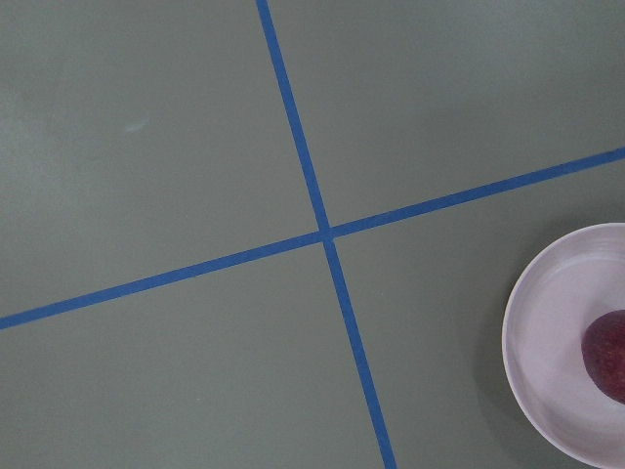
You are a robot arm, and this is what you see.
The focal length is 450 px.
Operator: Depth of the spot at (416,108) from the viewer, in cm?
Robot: 41.8
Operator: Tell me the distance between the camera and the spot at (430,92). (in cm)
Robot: 41.9
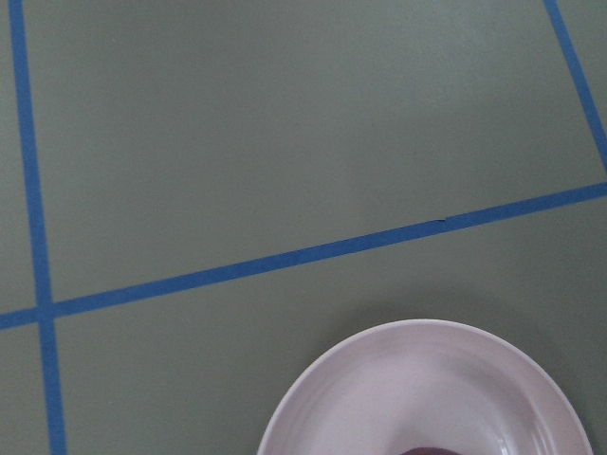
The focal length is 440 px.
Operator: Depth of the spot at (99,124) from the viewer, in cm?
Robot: 31.1
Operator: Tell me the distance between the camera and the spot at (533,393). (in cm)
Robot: 27.0
